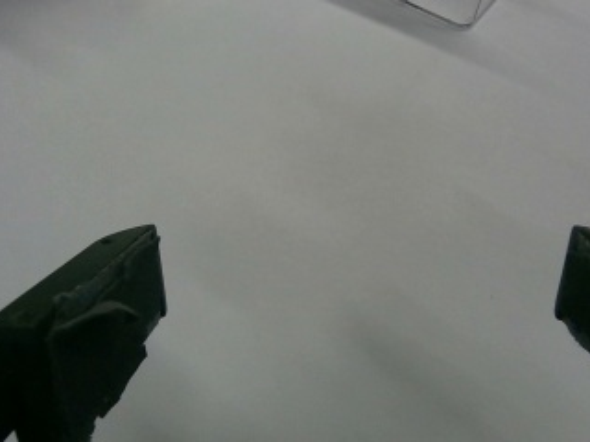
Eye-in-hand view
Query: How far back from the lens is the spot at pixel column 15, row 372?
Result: About 5.9 cm from the camera.
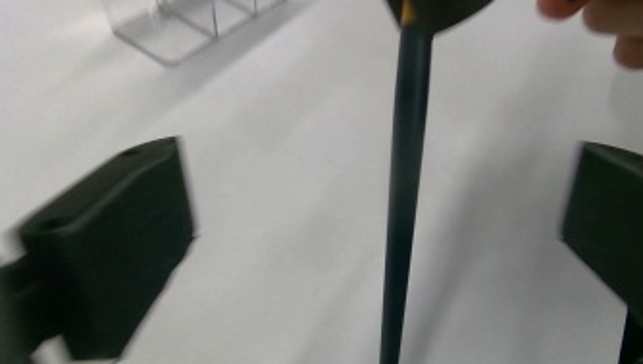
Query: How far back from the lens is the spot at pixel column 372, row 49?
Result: About 32.3 cm from the camera.
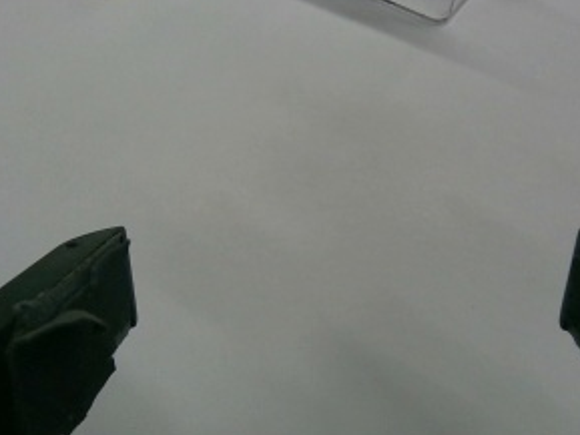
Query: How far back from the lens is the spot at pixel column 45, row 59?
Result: About 24.1 cm from the camera.
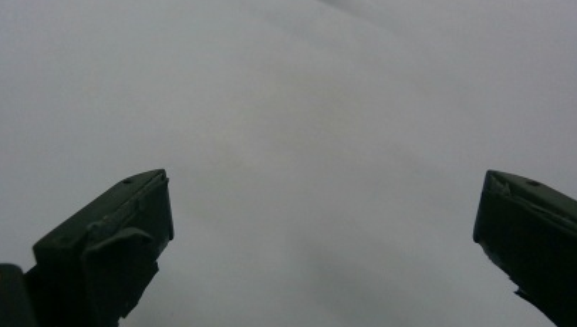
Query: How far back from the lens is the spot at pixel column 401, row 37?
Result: About 22.5 cm from the camera.
